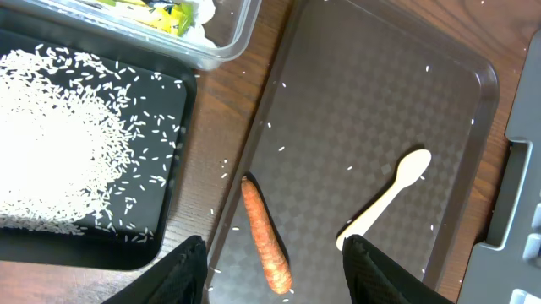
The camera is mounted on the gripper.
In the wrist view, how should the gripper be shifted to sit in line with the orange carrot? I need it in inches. Right: 0.3 inches, then down: 6.6 inches.
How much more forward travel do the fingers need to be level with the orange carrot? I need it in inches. 5.0 inches.
